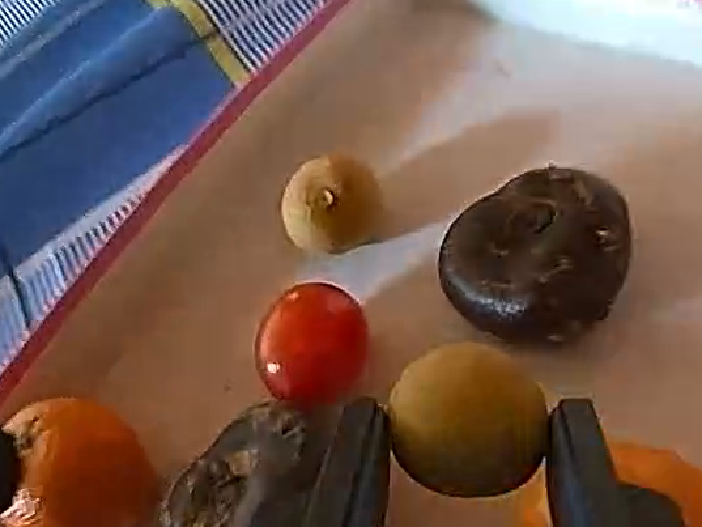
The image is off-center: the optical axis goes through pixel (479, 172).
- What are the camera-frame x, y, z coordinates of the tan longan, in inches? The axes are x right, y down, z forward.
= [0.0, 1.2, 4.4]
